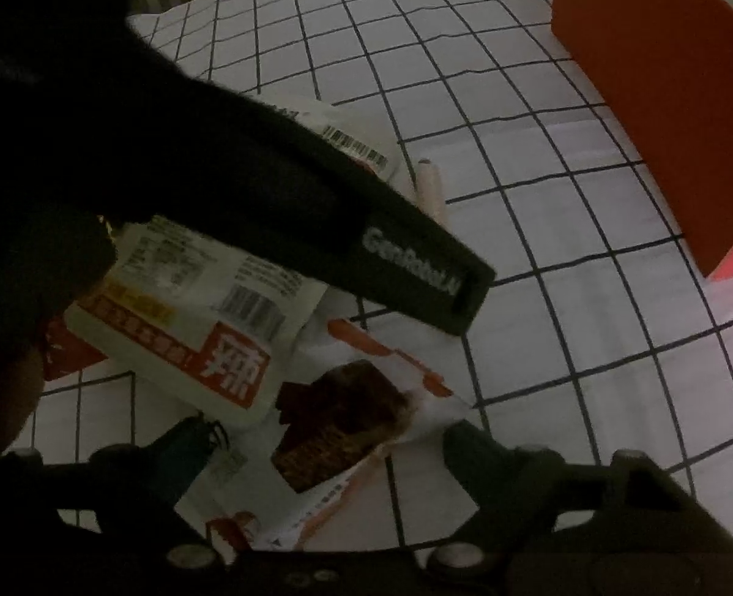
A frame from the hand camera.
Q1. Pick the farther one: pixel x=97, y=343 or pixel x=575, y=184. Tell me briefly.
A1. pixel x=575, y=184

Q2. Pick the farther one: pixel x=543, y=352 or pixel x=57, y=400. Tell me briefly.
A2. pixel x=57, y=400

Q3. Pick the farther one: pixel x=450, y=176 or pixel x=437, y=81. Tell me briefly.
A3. pixel x=437, y=81

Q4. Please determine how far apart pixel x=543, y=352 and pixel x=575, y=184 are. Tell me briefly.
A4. roughly 0.089 m

